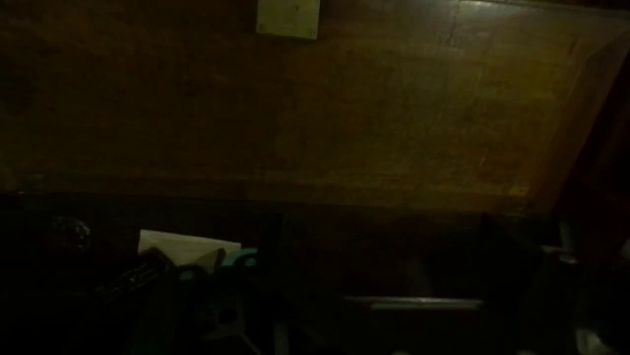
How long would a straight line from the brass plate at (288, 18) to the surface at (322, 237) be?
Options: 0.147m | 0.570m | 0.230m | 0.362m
0.362m
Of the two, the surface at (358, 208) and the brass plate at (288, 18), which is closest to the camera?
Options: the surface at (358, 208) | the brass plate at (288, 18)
the brass plate at (288, 18)
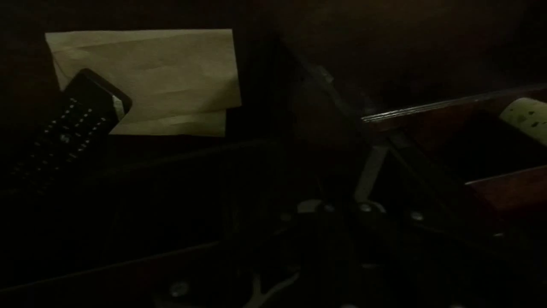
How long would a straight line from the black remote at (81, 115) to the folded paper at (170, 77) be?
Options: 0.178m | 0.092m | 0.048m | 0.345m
0.092m
